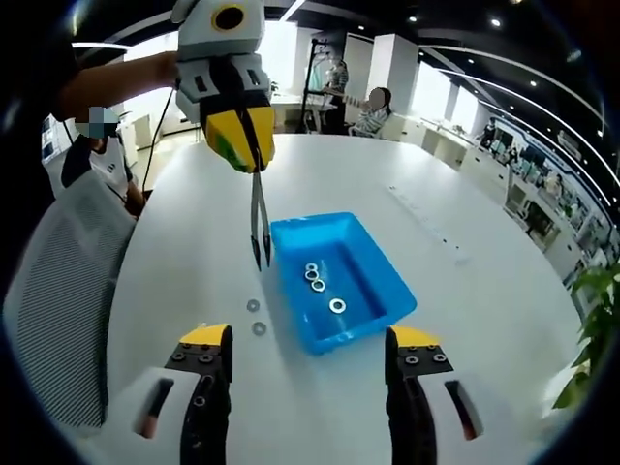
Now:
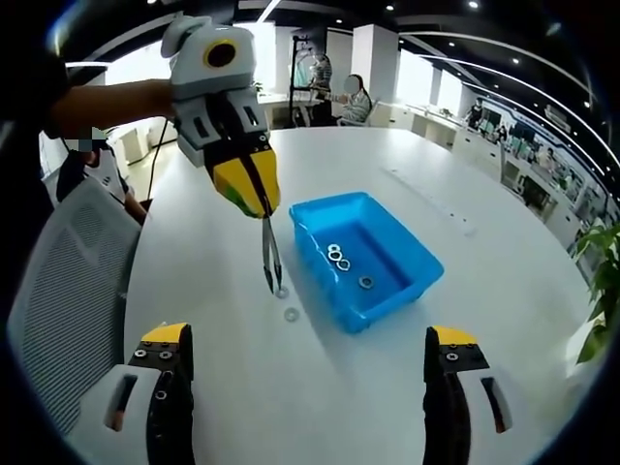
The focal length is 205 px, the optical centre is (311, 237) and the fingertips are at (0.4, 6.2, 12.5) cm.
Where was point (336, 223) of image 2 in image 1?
[318, 242]
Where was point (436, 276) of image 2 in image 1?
[408, 310]
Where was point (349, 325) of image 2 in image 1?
[313, 348]
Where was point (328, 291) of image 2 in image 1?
[297, 311]
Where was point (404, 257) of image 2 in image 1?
[381, 284]
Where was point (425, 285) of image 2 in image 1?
[397, 317]
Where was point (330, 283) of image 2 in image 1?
[300, 303]
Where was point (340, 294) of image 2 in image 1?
[308, 316]
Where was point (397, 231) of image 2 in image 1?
[377, 257]
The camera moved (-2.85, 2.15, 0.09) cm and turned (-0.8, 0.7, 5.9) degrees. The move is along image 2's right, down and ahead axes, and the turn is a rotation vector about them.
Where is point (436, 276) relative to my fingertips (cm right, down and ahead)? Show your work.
Same point in image 1: (408, 310)
Lens distortion: too large to triangulate
Depth by eye ~ 18.1 cm
Right of the camera ~ 12.9 cm
Down from the camera ~ 4.1 cm
Offset = (right, down, depth) - fingertips = (12.9, 4.1, 18.1) - (0.4, 6.2, 12.5) = (12.5, -2.1, 5.6) cm
Would closing now pinch that exact spot? no
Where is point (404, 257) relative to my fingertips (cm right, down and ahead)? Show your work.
Same point in image 1: (381, 284)
Lens distortion: too large to triangulate
Depth by eye ~ 24.0 cm
Right of the camera ~ 11.8 cm
Down from the camera ~ 2.6 cm
Offset = (right, down, depth) - fingertips = (11.8, 2.6, 24.0) - (0.4, 6.2, 12.5) = (11.4, -3.6, 11.5) cm
Would closing now pinch that exact spot? no
